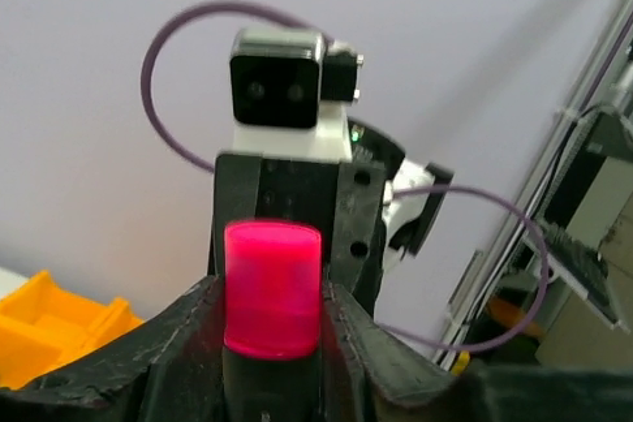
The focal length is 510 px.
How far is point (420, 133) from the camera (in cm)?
76.2
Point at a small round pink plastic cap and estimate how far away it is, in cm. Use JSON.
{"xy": [274, 257], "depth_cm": 13.1}
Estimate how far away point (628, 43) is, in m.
0.698
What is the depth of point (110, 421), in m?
0.063
